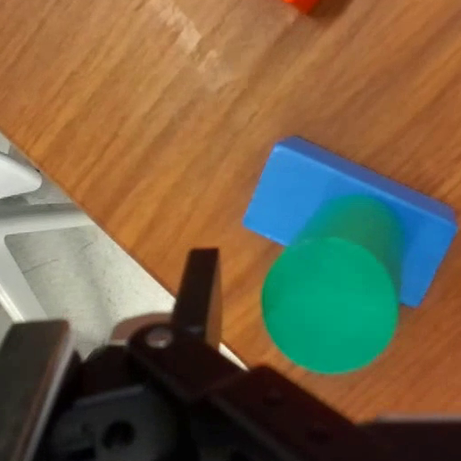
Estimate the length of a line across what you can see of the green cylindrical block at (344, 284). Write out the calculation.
True span ≈ 3.1 cm
Endpoints: (266, 279), (397, 288)
Span in pixels = √((397 − 266)² + (288 − 279)²) = 131 px
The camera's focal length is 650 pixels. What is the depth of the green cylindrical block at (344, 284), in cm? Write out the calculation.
Distance from the camera = focal length × true span / span in pixels = 650 × 3.1 / 131 = 15.4 cm
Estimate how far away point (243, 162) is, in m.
0.22
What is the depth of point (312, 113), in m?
0.22
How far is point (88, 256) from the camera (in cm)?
111.2
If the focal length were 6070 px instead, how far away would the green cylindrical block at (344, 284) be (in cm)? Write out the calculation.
Distance from the camera = focal length × true span / span in pixels = 6070 × 3.1 / 131 = 143.6 cm
